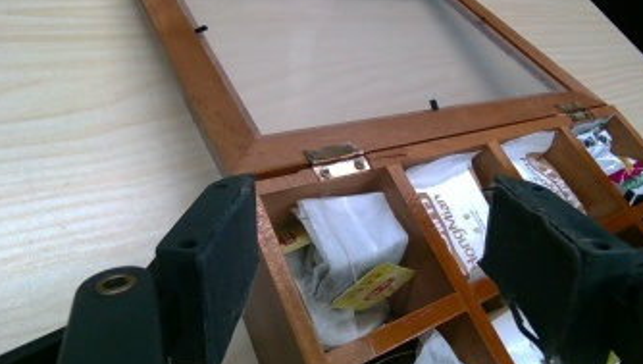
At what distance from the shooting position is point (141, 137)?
0.661 feet

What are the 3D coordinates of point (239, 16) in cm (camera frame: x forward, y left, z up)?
(27.1, 5.2, 10.6)

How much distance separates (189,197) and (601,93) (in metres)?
0.392

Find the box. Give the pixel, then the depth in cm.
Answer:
[282, 324], 13.2 cm

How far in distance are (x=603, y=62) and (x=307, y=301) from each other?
1.445 feet

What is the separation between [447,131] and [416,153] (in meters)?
0.028

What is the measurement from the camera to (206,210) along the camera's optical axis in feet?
0.266

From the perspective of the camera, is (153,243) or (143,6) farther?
(143,6)

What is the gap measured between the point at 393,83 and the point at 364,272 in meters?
0.172

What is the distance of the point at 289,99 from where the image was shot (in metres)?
0.245

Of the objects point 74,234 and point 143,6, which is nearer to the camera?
point 74,234

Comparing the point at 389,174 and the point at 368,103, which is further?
the point at 368,103

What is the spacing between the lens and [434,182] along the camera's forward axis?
0.197 metres

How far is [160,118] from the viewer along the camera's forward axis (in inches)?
8.30

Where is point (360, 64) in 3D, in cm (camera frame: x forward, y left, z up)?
(28.6, -2.7, 8.0)

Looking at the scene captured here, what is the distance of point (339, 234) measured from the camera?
153 millimetres

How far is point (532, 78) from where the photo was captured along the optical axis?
0.987 ft

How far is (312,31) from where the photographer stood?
0.941 ft
